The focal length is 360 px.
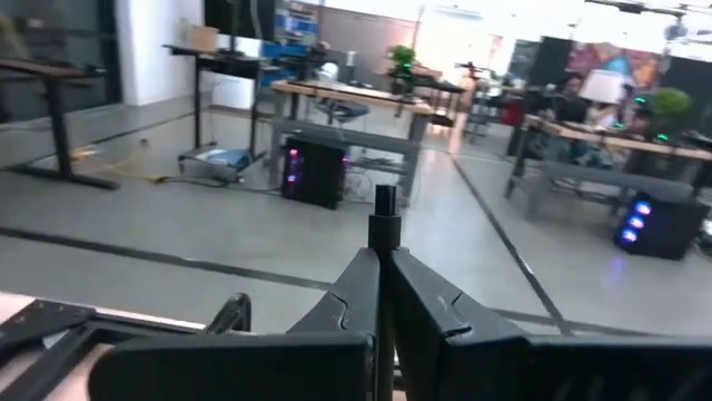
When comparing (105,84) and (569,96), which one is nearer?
(569,96)

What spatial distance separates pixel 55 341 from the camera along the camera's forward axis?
33.3cm

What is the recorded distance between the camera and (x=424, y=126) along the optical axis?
2838 mm

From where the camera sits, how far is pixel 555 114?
122.47 inches

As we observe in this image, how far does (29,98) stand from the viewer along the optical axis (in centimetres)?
291.9

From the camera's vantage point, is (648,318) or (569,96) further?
(569,96)

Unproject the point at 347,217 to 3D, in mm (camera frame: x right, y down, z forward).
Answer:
(-80, 105, 2669)

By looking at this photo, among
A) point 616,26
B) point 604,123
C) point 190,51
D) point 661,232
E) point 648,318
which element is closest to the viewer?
point 648,318

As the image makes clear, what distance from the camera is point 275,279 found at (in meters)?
1.854

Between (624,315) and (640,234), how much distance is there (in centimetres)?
107.8

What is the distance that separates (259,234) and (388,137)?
126.1 cm

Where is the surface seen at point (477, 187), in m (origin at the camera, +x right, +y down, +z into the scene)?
(1.249, -0.166, 3.768)

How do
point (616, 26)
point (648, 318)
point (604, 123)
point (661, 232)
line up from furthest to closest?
point (616, 26)
point (604, 123)
point (661, 232)
point (648, 318)

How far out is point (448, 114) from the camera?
5061 millimetres

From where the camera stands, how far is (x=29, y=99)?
114.93 inches

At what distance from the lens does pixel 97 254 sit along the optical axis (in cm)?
180.6

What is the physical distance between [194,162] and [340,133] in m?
1.394

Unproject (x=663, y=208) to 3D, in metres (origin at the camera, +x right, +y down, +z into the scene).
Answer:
(2.274, 0.040, 2.653)

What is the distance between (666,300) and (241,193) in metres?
2.946

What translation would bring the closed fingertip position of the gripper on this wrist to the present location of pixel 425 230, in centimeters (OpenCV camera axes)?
(48.3, 17.5, 254.4)

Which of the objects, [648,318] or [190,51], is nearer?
[648,318]

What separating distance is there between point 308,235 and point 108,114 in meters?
3.092

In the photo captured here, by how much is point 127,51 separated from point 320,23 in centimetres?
213.5

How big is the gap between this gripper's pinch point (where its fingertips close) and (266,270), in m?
1.899

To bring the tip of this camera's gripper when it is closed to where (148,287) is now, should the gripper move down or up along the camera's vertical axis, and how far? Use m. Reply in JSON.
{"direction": "down", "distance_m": 0.368}

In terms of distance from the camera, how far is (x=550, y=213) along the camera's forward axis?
11.100ft

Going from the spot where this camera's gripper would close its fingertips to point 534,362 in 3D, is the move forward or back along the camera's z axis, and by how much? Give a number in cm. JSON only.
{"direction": "back", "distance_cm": 7.4}
